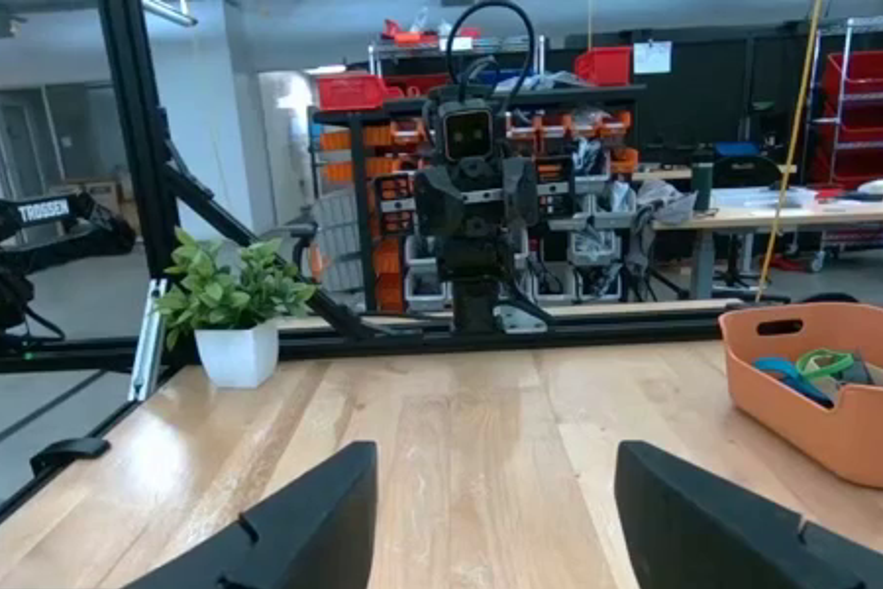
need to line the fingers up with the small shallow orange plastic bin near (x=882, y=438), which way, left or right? Confirmed: right.
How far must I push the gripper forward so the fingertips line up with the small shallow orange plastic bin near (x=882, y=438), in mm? Something like 269 mm.
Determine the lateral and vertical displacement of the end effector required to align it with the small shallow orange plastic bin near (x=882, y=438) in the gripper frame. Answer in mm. You'd move 279 mm to the right and 137 mm down.
